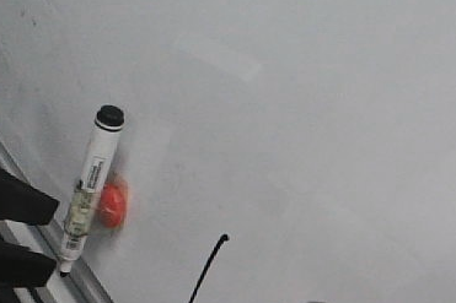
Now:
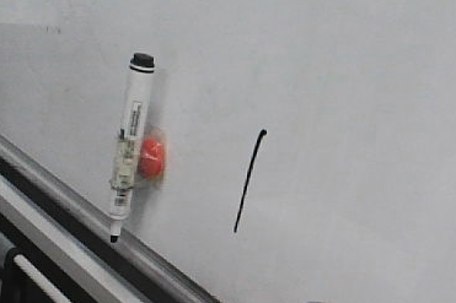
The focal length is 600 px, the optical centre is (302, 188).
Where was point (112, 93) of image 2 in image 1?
[81, 117]
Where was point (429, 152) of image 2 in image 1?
out of view
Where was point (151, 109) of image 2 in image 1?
[118, 154]
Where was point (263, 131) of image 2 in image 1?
[225, 236]
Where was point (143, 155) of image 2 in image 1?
[100, 206]
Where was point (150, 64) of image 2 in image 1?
[118, 122]
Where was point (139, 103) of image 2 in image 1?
[101, 159]
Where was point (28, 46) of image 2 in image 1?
[3, 23]
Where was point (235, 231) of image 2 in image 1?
out of view
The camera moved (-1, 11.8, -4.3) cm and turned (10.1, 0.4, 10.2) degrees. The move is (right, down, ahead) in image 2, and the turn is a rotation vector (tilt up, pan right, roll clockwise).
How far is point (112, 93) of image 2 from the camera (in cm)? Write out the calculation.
In image 1: (81, 117)
Lens distortion: small
Corrected for the turn = (81, 117) rotated by (-10.1, -0.4, -10.2) degrees = (76, 263)
Shift in y = 263 − 93 = 170 px
Pixels from centre = 263 − 188 = 75 px
Depth = (focal length × move down − pixels from centre × move ahead) ÷ shift = (600 × 11.8 − 75 × (-4.3)) ÷ 170 = (7080 − (-322.5)) ÷ 170 = 7402.5 ÷ 170 = 43.5 cm
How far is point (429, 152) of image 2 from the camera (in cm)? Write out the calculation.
In image 1: out of view, so can't triangulate
Depth by eye ≈ 27.6 cm
